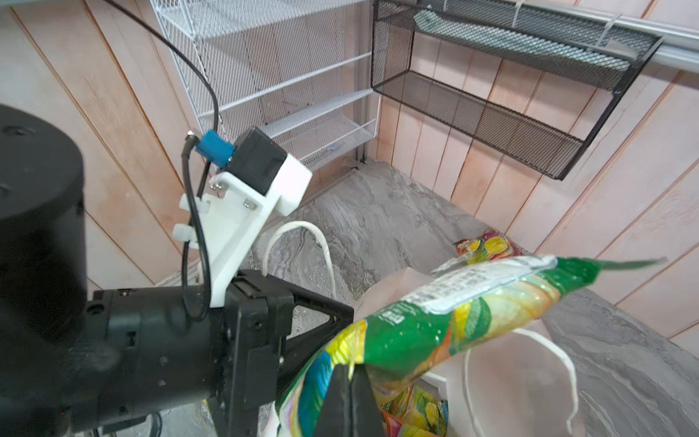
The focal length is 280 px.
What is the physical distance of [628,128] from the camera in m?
0.40

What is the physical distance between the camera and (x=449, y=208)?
669 millimetres

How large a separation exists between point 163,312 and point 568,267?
184 millimetres

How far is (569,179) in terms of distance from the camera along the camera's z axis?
478 millimetres

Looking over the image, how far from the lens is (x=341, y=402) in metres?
0.07

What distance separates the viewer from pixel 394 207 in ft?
2.21

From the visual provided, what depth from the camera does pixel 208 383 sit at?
0.14m

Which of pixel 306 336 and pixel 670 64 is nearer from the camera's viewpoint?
pixel 306 336

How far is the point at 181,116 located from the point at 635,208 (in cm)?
73.5

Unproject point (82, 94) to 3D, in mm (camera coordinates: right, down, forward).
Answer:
(-355, -154, 366)

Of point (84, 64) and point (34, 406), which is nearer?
point (34, 406)

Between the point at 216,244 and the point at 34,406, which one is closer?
the point at 34,406

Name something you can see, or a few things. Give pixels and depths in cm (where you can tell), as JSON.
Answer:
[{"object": "green packet", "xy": [421, 333], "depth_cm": 9.2}, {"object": "paper bag", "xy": [521, 397]}]

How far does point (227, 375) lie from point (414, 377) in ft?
0.29

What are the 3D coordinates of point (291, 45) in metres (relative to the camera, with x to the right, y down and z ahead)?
(-0.109, -0.307, 0.525)

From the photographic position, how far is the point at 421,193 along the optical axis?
0.70m

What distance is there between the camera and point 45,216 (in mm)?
74

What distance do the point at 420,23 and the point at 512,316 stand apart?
0.42 meters
